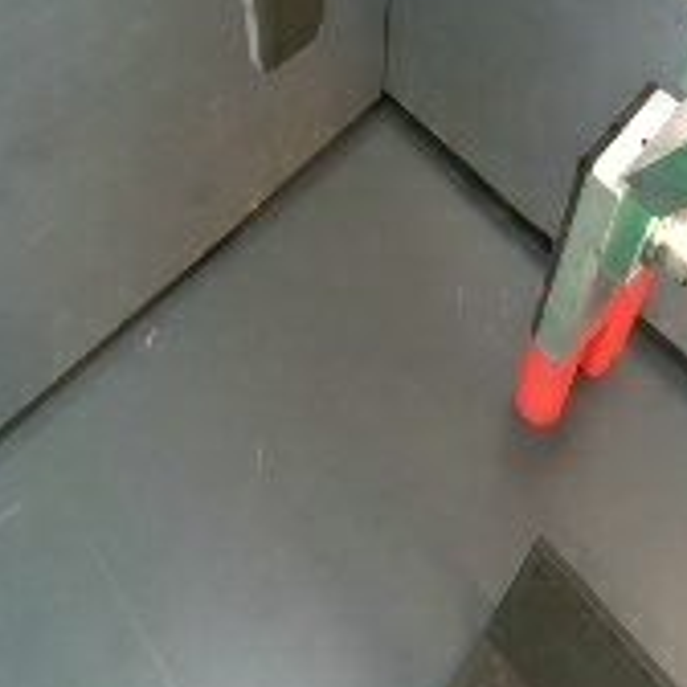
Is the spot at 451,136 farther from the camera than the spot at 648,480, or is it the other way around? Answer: the spot at 451,136
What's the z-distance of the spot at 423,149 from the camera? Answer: 39.2 cm
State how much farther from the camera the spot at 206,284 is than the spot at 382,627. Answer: 7.8 cm
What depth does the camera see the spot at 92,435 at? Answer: 32.0 cm
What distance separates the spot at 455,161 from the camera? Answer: 38.6 cm
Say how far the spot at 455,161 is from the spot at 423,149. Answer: 2.1 cm
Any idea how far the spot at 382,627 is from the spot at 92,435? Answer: 15.7 cm
